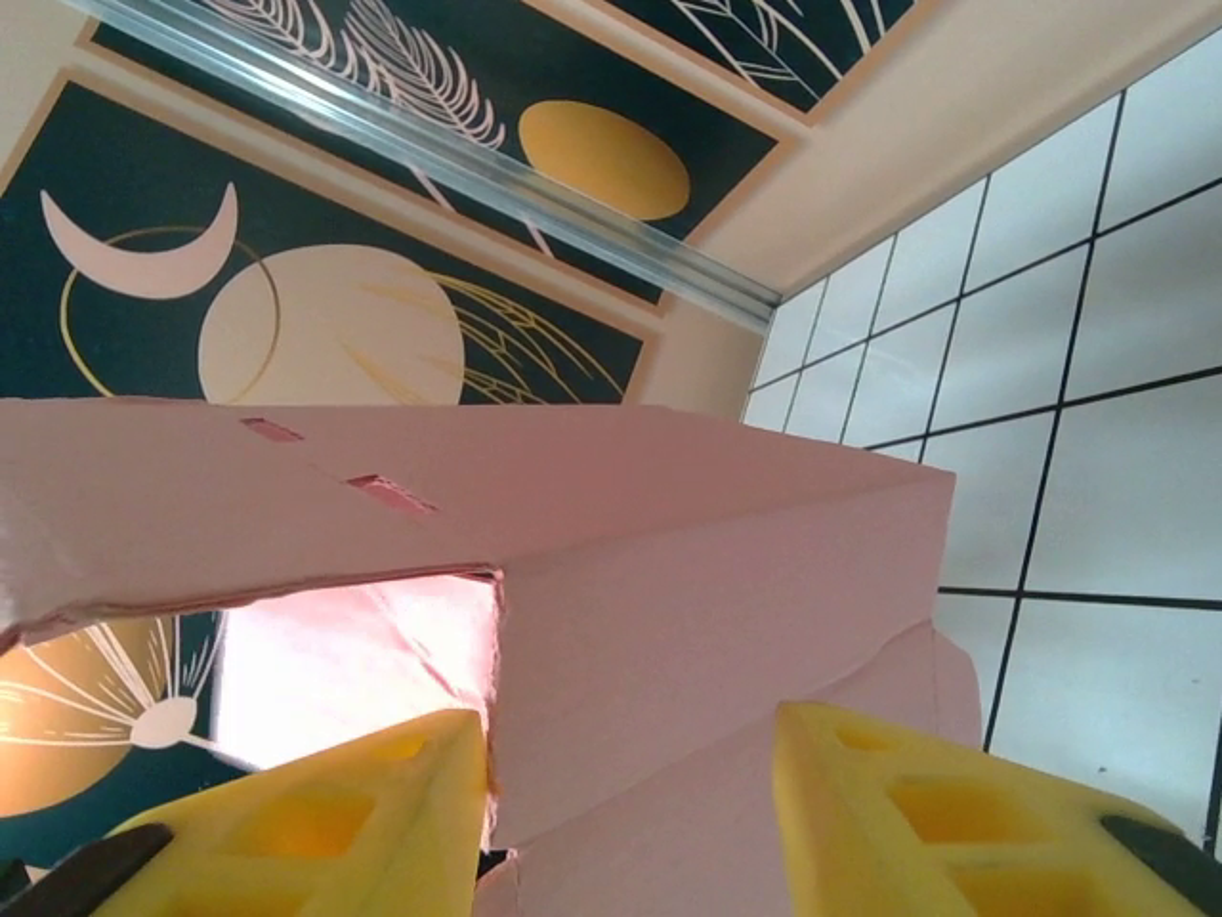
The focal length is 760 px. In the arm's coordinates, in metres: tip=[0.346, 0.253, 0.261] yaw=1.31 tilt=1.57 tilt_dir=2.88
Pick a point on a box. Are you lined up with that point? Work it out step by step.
Box: at (726, 574)
Where the gripper would land if it went straight down: (627, 745)
Gap right in the image ~ 0.008 m
Gap up in the image ~ 0.036 m
Image right, in the arm's axes = (cos(yaw), sin(yaw)) = (cos(1.31), sin(1.31)) = (0.258, 0.966)
Image up, in the arm's axes = (-sin(yaw), cos(yaw)) = (-0.966, 0.258)
Move = gap right * image right + gap up * image up = 0.008 * (0.258, 0.966) + 0.036 * (-0.966, 0.258) = (-0.033, 0.017) m
New position = tip + move = (0.346, 0.253) + (-0.033, 0.017) = (0.313, 0.270) m
Distance to move = sqrt((-0.033)**2 + 0.017**2) = 0.037 m
Lined up (within 0.02 m)? 0.037 >= 0.02, so no
